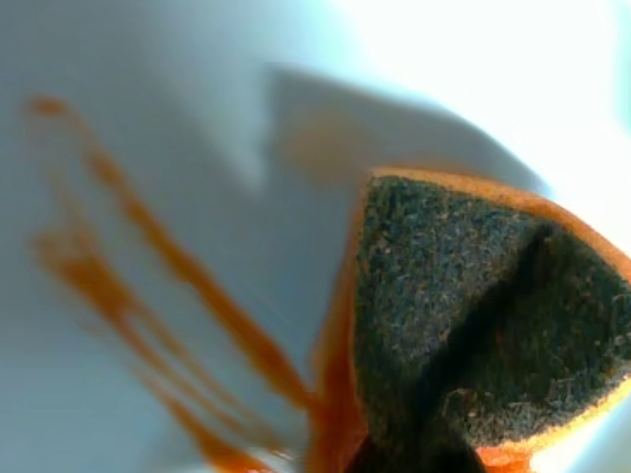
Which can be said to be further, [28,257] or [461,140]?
[461,140]

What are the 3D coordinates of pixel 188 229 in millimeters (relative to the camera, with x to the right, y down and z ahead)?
(-21, -1, 101)

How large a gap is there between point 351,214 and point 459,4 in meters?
0.049

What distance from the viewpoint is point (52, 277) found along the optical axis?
0.096 m

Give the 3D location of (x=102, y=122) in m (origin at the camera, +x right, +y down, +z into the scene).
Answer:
(-0.033, -0.018, 0.096)

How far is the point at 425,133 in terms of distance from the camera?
0.114 meters

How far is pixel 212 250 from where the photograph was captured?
0.337 feet

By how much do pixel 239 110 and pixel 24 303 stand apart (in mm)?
46

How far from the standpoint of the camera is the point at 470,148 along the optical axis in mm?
117

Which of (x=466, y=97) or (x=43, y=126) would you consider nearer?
(x=43, y=126)

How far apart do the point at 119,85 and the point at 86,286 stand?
33mm

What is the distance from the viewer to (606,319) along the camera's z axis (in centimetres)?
10.3

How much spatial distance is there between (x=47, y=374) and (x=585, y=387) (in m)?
0.096

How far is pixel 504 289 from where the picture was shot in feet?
0.347

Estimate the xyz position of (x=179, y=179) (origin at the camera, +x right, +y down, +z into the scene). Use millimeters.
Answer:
(-22, -9, 100)

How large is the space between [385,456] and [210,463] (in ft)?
0.133

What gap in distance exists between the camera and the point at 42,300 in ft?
0.313

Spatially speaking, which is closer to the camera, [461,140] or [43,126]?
[43,126]

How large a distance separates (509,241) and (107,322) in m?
0.073

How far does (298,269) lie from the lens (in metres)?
0.108

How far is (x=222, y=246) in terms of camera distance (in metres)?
0.103
